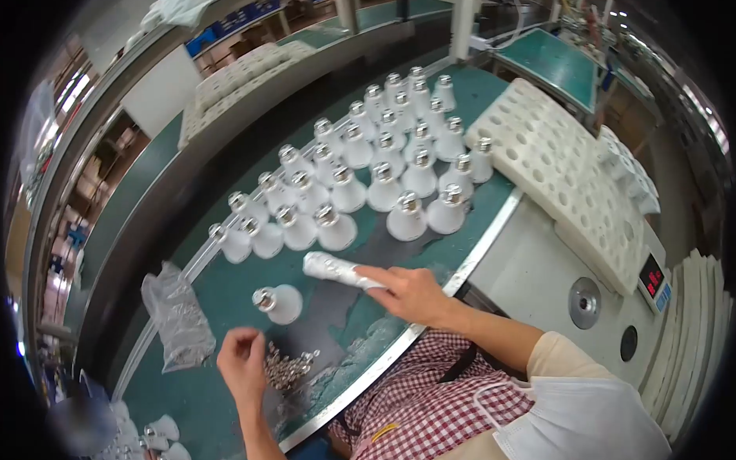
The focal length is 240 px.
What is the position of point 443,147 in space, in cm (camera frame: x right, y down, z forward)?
(14.8, -16.4, 44.1)

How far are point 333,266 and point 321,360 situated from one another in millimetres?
149

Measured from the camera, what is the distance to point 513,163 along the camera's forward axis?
1.265ft

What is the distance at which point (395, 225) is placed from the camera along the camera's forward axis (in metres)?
0.392

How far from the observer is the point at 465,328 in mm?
278

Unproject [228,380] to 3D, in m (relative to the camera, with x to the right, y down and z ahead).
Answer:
(-0.176, 0.186, 0.218)

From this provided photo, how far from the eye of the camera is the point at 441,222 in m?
0.379

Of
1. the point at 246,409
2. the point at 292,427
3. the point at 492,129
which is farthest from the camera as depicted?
the point at 492,129

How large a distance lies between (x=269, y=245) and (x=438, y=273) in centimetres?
28.9

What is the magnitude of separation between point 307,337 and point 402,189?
296 mm

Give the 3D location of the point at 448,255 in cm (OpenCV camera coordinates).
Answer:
(13.1, 4.0, 37.4)

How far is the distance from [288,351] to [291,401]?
88 mm

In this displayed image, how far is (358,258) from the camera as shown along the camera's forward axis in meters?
0.383

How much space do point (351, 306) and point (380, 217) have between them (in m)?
0.156

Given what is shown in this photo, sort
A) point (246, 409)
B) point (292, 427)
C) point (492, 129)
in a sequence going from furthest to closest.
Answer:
point (492, 129), point (292, 427), point (246, 409)

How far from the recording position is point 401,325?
1.107 feet

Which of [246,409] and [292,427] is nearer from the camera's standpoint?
[246,409]

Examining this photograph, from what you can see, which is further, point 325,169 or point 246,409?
point 325,169

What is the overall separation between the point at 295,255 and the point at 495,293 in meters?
0.370

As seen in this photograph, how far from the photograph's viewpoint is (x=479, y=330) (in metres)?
0.272

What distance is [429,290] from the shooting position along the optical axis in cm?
30.2

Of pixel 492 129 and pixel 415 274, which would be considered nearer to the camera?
pixel 415 274

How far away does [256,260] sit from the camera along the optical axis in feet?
1.325
